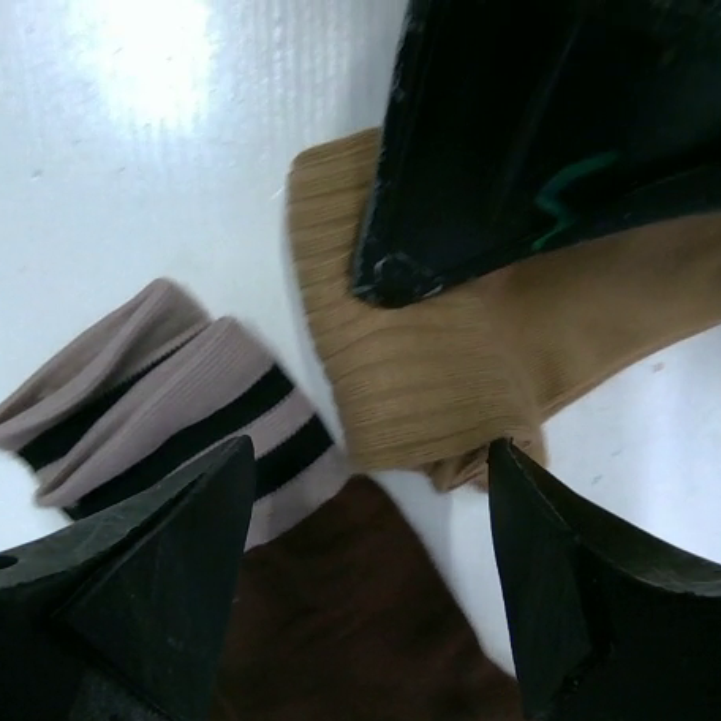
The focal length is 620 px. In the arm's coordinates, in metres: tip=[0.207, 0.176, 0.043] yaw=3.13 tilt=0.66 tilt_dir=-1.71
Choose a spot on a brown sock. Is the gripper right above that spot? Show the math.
Brown sock: pixel (452, 372)
Spot straight below the gripper: (367, 444)
Gap right in the picture ≈ 0.022 m
Gap up in the picture ≈ 0.017 m
Picture right, in the arm's axes = (cos(yaw), sin(yaw)) = (cos(3.13), sin(3.13)) = (-1.000, 0.012)
Picture up, in the arm's axes = (-sin(yaw), cos(yaw)) = (-0.012, -1.000)
Move = gap right × picture right + gap up × picture up = 0.022 × (-1.000, 0.012) + 0.017 × (-0.012, -1.000) = (-0.022, -0.017) m
Goal = tip + move = (0.207, 0.176) + (-0.022, -0.017) = (0.185, 0.159) m
Length of the move = √((-0.022)² + (-0.017)²) = 0.028 m
Lined up (within 0.02 m)? 0.028 ≥ 0.02, so no
